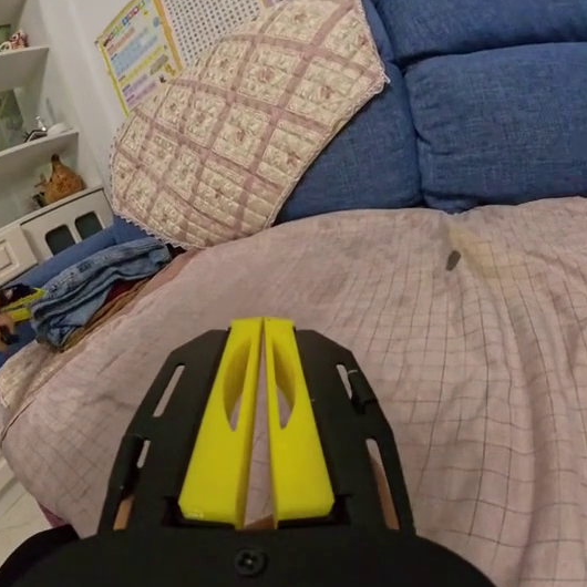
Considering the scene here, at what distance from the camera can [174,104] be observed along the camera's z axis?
60.46 inches

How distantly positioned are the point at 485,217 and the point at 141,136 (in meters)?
1.92

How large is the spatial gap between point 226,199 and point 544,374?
1.41 meters

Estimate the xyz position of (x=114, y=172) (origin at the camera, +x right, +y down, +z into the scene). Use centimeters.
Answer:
(-121.4, -86.7, 189.5)

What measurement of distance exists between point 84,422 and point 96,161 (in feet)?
9.49

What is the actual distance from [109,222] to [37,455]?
8.485 feet

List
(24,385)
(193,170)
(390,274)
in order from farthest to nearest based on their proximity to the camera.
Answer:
(193,170) > (24,385) > (390,274)

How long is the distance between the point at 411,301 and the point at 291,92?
3.444 ft

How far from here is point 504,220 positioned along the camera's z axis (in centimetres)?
83.7

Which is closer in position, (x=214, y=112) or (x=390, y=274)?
(x=390, y=274)

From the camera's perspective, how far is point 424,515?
26.9 cm

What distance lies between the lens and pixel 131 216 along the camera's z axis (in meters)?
1.84

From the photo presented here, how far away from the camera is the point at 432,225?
3.241 feet

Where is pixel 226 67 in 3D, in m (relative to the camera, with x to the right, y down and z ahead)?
(-0.308, -1.117, 1.317)

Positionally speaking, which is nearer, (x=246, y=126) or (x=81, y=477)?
(x=81, y=477)

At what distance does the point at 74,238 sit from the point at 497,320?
3015 millimetres

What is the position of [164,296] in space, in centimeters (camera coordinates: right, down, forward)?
(-52.8, 0.4, 122.6)

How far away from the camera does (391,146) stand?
3.731ft

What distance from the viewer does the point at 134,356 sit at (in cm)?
84.0

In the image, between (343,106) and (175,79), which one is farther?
(175,79)

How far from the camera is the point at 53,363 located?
1070mm

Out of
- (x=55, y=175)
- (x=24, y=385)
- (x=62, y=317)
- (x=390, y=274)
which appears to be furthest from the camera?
(x=55, y=175)

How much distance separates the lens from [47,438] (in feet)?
1.98
